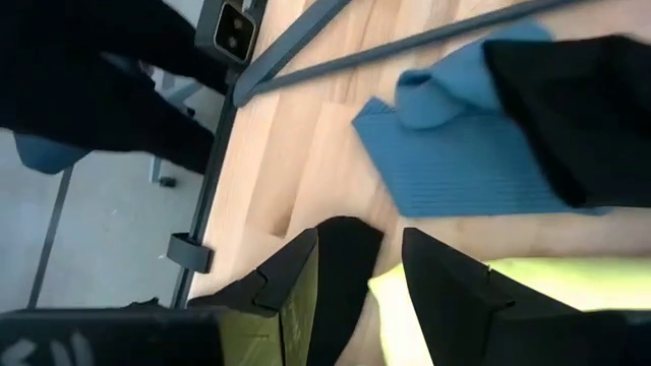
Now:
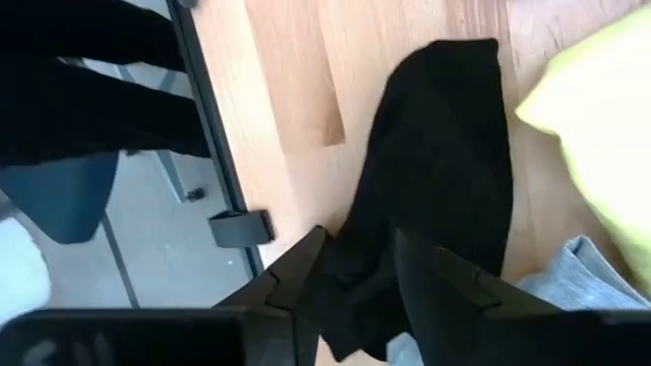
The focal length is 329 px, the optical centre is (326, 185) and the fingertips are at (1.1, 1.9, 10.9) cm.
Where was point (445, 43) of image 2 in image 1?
[358, 221]
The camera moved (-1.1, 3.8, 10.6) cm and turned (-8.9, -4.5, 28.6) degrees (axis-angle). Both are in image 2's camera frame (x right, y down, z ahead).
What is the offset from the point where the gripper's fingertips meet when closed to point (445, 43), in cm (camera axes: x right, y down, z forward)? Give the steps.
Same point in image 1: (358, 221)
Lens distortion: small
Without the rotation = (358, 221) rotated by (8.9, 4.5, -28.6) degrees = (384, 146)
Parallax in y = 146 - 43 = 103 px
Pixels from centre = 146 - 185 = -39 px
Depth = (focal length * move down - pixels from centre * move ahead) / parallax = (329 * 3.8 - (-39) * 10.6) / 103 = (1250.2 - (-413.4)) / 103 = 1663.6 / 103 = 16.2 cm
Right of the camera = (x - centre x) * depth / focal length = (445 - 326) * 16.2 / 329 = 5.9 cm
Down from the camera = (y - centre y) * depth / focal length = (43 - 185) * 16.2 / 329 = -7.0 cm
From the fingertips = (right, down, depth) - fingertips = (5.9, -7.0, 16.2) - (1.1, 1.9, 10.9) = (4.8, -8.9, 5.3) cm
Between the fingers? no
